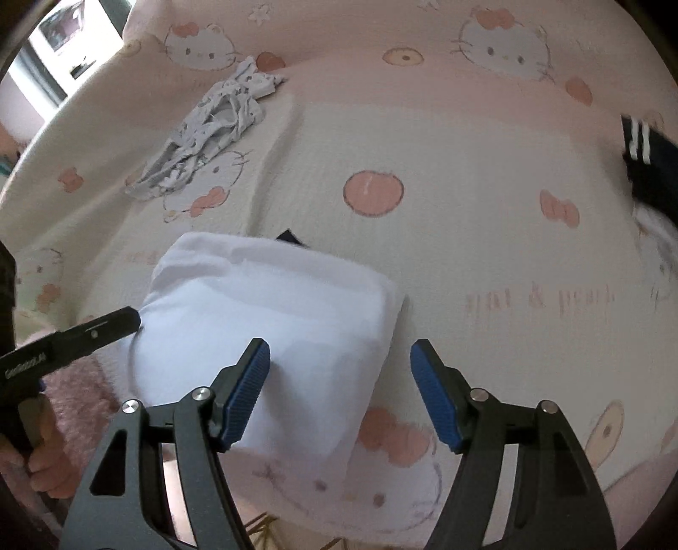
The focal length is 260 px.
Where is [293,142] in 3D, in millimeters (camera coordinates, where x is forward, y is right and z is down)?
(296, -56, -173)

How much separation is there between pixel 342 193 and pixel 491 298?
0.577 ft

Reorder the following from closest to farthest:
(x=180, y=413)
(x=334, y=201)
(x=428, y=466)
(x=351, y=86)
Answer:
1. (x=180, y=413)
2. (x=428, y=466)
3. (x=334, y=201)
4. (x=351, y=86)

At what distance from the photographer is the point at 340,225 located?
0.244 metres

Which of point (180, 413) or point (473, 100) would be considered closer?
point (180, 413)

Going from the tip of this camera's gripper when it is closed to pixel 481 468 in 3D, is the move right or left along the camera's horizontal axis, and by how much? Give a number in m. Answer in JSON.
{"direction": "right", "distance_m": 0.033}

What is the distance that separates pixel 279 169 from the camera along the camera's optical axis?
0.906 feet

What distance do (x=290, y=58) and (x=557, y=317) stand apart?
618mm

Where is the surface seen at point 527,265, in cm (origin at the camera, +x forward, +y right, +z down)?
(19.5, 17.7, -1.2)

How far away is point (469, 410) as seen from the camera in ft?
0.221

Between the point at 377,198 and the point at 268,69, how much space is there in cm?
41.3

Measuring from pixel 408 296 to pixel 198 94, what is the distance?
554 millimetres

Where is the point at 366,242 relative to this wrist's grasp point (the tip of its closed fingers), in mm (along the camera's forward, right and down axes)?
(104, 25, -69)

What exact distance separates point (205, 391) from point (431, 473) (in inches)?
7.06

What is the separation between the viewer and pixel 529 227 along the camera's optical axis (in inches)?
8.17

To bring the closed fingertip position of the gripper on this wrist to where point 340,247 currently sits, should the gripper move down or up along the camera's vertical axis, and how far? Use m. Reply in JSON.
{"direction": "up", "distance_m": 0.064}

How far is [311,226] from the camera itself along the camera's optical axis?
0.816 ft

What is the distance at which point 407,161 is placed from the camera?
0.854 ft

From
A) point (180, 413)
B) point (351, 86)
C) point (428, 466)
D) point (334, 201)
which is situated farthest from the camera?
point (351, 86)

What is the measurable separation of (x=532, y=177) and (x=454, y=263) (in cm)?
16.9

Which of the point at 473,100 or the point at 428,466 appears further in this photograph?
the point at 473,100

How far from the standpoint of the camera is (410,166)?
0.844ft

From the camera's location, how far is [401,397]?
0.179 metres

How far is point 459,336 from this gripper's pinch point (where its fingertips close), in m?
0.113

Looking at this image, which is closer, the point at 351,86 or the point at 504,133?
the point at 504,133

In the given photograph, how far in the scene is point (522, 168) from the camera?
234 millimetres

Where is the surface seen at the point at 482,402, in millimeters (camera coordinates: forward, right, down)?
(68, 47, 40)
